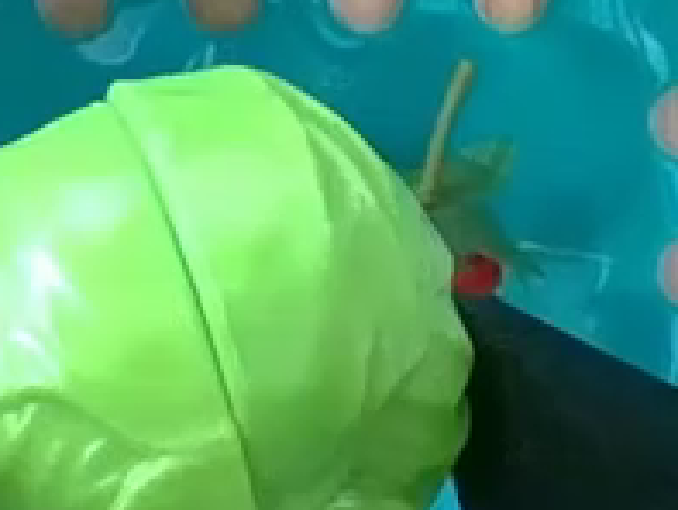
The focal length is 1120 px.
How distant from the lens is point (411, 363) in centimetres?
9.6

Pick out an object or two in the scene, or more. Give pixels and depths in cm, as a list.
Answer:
- round green cabbage [187, 366]: 8.6 cm

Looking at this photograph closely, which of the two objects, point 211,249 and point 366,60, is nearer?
point 211,249

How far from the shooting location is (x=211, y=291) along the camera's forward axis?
87 mm

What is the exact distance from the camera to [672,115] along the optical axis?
0.690ft

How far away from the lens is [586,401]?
88 millimetres

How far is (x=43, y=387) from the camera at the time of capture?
0.086 meters

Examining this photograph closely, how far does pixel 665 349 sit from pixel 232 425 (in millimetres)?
144

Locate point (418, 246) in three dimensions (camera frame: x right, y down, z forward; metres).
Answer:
(0.006, -0.001, 0.101)

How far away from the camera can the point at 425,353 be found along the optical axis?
0.321ft

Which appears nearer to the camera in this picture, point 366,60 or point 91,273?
point 91,273

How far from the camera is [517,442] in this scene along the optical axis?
9.5 centimetres

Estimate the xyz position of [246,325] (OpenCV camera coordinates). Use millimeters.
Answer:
(-7, 5, 87)

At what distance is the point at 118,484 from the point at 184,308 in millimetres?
14

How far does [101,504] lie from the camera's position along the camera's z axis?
0.283 feet

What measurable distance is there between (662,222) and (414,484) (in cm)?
12.8

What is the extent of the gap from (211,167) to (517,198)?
12.5 cm
